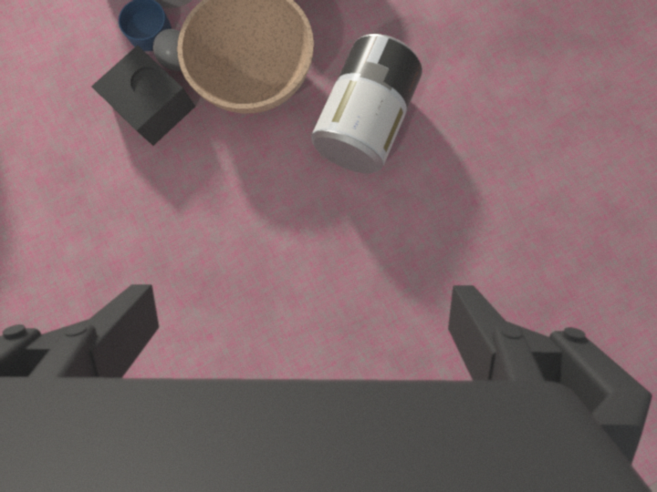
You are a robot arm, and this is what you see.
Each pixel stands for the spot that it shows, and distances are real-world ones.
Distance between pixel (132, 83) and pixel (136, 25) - 9 cm
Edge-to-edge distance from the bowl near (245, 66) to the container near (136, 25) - 5 cm
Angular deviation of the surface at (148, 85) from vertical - 90 deg
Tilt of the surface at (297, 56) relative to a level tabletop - 54 deg
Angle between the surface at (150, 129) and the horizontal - 90 deg
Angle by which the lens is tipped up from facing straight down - 9 deg
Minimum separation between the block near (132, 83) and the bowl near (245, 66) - 1 cm
